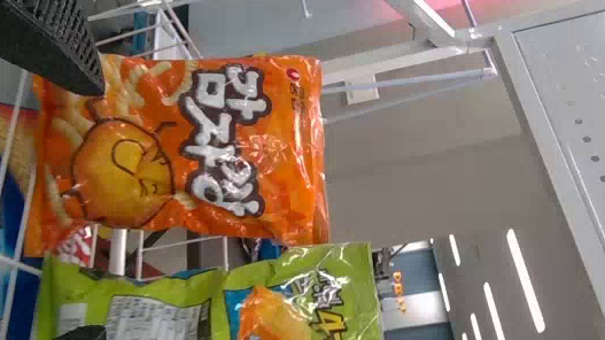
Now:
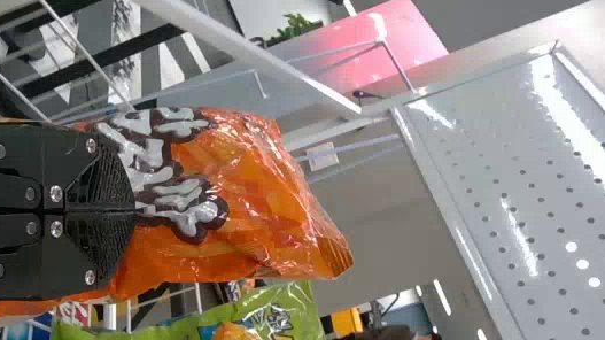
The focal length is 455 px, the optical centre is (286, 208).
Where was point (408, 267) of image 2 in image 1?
[433, 216]
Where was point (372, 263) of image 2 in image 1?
[397, 208]
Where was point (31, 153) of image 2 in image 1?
out of view
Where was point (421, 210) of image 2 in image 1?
[460, 160]
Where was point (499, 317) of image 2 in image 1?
out of view
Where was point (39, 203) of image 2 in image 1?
moved
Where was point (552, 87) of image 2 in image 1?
out of view
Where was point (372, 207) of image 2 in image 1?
[408, 150]
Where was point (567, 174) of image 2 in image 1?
out of view
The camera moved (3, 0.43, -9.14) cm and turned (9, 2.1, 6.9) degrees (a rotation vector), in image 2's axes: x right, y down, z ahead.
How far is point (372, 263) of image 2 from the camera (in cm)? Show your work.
In image 1: (397, 208)
Lens distortion: small
Corrected for the turn = (397, 208) rotated by (-9, -2.1, -6.9) degrees = (384, 267)
Shift in x = 384 − 372 = 12 px
Pixels from centre = 384 − 286 = 98 px
Depth = (focal length × move right − pixels from centre × move ahead) ÷ shift = (455 × 3 − 98 × (-9.14)) ÷ 12 = (1365 − (-895.72)) ÷ 12 = 2260.72 ÷ 12 = 188.4 cm
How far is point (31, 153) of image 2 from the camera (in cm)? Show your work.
In image 1: out of view, so can't triangulate
Depth by eye ≈ 12.1 cm
